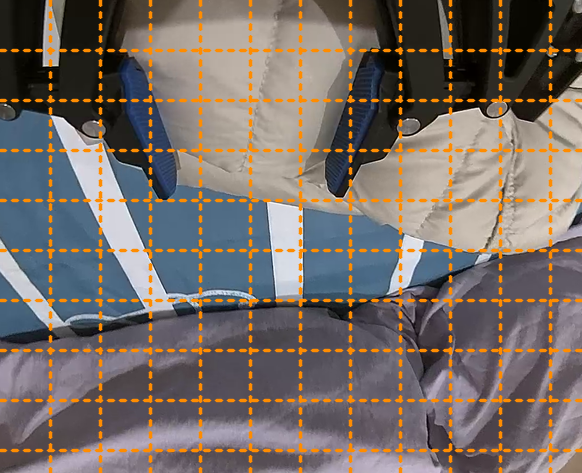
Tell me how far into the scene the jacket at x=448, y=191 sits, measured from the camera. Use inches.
4.8 inches
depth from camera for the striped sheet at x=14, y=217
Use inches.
7.2 inches
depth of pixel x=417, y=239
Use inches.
12.1 inches
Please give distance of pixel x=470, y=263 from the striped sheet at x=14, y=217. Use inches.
18.9 inches
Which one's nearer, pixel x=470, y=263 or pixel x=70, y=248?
Pixel x=70, y=248
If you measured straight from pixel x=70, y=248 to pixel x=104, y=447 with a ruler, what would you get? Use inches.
7.2 inches
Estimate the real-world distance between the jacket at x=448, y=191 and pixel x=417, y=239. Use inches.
7.8 inches
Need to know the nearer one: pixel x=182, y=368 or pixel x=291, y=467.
Pixel x=291, y=467
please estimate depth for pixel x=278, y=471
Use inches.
8.2 inches
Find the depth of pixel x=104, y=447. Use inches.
8.1 inches
